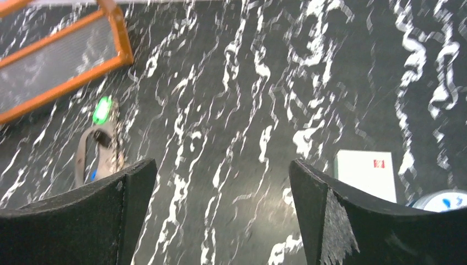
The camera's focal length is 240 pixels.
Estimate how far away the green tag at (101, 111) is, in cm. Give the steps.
Real size ≈ 5.0 cm
Endpoints: (99, 124), (105, 96)
Apparent size = √((105 - 99)² + (124 - 96)²) = 29 px
Depth = focal length × real size / apparent size = 240 × 5.0 / 29 = 41.4 cm
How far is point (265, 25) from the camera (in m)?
0.43
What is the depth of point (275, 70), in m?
0.39
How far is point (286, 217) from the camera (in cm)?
29.8
